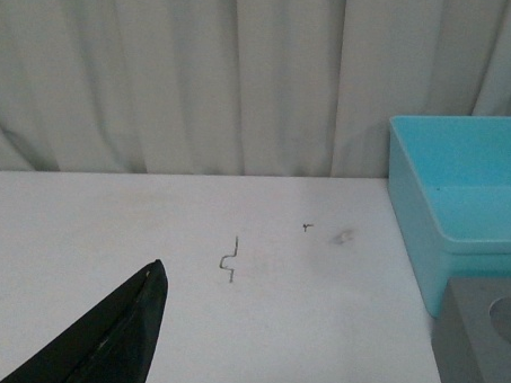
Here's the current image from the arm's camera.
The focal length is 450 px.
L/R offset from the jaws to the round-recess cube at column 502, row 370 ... 4.7 inches right
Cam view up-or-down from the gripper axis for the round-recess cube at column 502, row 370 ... down
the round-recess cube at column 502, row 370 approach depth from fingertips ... 4.1 inches
